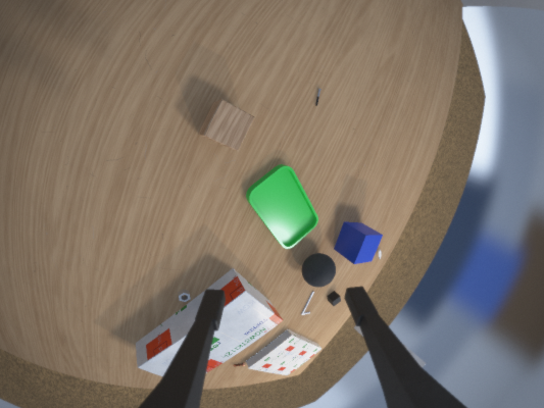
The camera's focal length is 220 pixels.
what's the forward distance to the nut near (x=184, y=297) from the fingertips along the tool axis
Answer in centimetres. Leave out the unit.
14.6
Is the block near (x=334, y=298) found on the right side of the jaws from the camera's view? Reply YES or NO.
YES
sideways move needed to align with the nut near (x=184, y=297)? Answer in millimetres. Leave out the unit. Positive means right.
-129
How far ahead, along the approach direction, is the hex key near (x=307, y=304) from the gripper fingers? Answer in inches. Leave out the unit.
9.9
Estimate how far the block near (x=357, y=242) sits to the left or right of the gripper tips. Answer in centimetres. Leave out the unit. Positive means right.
13.9
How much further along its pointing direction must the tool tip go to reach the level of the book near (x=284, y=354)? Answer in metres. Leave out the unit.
0.226
